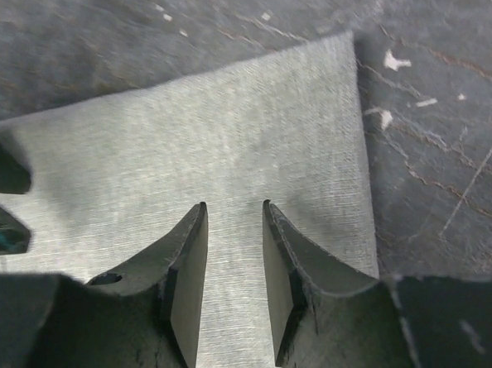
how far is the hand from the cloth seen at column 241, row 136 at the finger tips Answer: 4.3 centimetres
